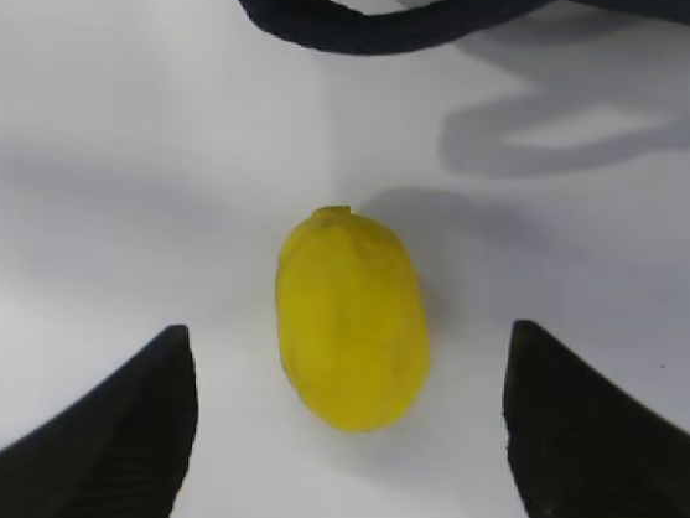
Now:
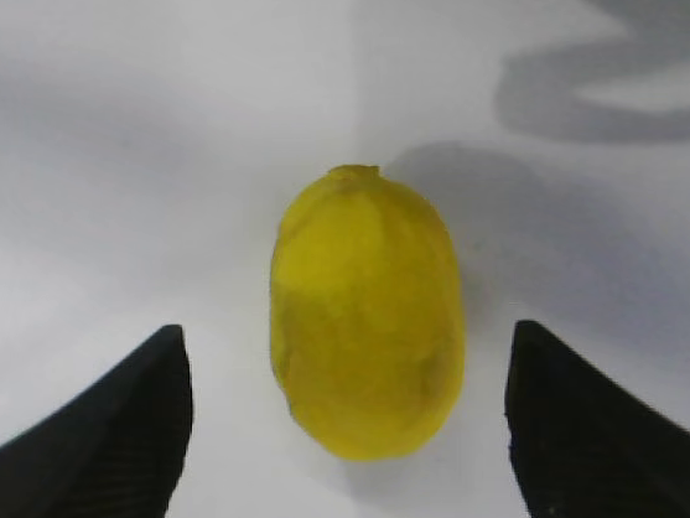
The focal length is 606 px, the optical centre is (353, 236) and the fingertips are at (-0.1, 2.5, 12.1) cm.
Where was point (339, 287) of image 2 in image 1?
[326, 296]
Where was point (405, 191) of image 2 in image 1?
[371, 222]
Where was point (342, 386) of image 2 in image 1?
[335, 371]
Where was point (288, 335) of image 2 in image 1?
[291, 337]
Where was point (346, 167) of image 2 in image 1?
[325, 209]
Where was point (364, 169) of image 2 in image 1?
[339, 208]
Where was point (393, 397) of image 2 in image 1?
[373, 376]
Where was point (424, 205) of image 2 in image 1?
[386, 232]
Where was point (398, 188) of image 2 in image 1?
[365, 221]
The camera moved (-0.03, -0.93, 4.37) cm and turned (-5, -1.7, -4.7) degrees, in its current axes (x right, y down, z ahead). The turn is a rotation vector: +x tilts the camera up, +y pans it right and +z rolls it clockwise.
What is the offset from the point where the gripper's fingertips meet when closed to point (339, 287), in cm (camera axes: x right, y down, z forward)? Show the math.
In image 1: (326, 296)
Lens distortion: small
With the camera's turn undone = (326, 296) rotated by (5, 1.7, 4.7) degrees = (341, 241)
Shift in y = 241 - 287 = -46 px
Pixels from centre = 241 - 236 = 5 px
Depth = (focal length * move down - pixels from centre * move ahead) / shift = (606 * (-0.93) - 5 * 4.37) / (-46) = (-563.58 - 21.85) / (-46) = -585.43 / (-46) = 12.7 cm
Right of the camera = (x - centre x) * depth / focal length = (339 - 353) * 12.7 / 606 = -0.3 cm
Down from the camera = (y - centre y) * depth / focal length = (287 - 236) * 12.7 / 606 = 1.1 cm
From the fingertips = (right, down, depth) - fingertips = (-0.3, 1.1, 12.7) - (-0.1, 2.5, 12.1) = (-0.2, -1.4, 0.6) cm
Between the fingers? maybe
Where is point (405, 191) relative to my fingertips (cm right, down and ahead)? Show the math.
In image 1: (371, 222)
Lens distortion: small
With the camera's turn undone = (371, 222) rotated by (5, 1.7, 4.7) degrees = (392, 171)
Shift in y = 171 - 191 = -20 px
Pixels from centre = 171 - 236 = -65 px
Depth = (focal length * move down - pixels from centre * move ahead) / shift = (606 * (-0.93) - (-65) * 4.37) / (-20) = (-563.58 - (-284.05)) / (-20) = -279.53 / (-20) = 14.0 cm
Right of the camera = (x - centre x) * depth / focal length = (405 - 353) * 14.0 / 606 = 1.2 cm
Down from the camera = (y - centre y) * depth / focal length = (191 - 236) * 14.0 / 606 = -1.0 cm
From the fingertips = (right, down, depth) - fingertips = (1.2, -1.0, 14.0) - (-0.1, 2.5, 12.1) = (1.3, -3.5, 1.9) cm
Between the fingers? no
